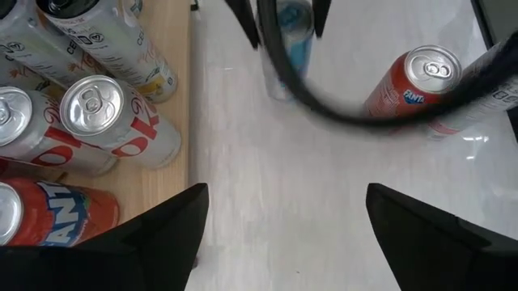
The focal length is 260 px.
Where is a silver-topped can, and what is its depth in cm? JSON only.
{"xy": [110, 118], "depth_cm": 20.9}
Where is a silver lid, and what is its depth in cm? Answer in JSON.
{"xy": [432, 65], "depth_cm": 25.5}
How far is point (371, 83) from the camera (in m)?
0.39
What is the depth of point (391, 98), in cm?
28.8
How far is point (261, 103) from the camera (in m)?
0.39
